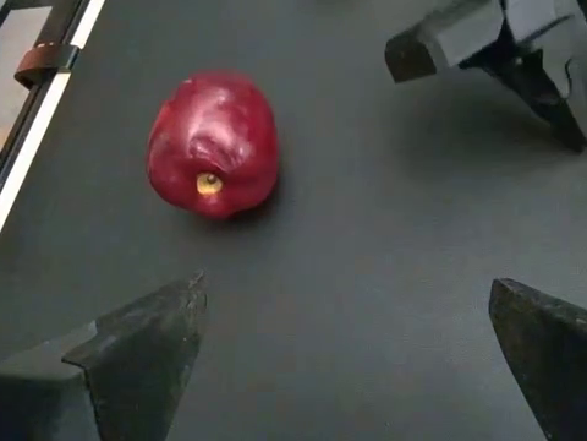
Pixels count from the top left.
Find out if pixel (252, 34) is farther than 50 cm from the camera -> No.
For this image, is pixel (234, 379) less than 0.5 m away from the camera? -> Yes.
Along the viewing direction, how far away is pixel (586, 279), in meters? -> 0.184 m.
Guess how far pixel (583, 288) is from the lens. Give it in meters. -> 0.183 m.
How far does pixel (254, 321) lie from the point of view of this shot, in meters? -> 0.218 m.
